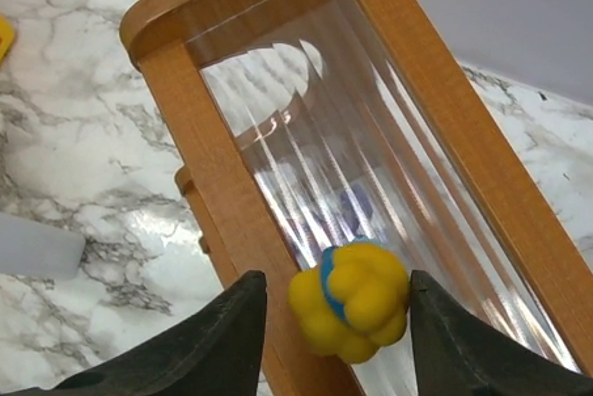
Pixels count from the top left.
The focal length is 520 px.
(1) How much do the fingers need to go left or right to get in line with the yellow toy? Tell me briefly.
Solution: 3 millimeters to the right.
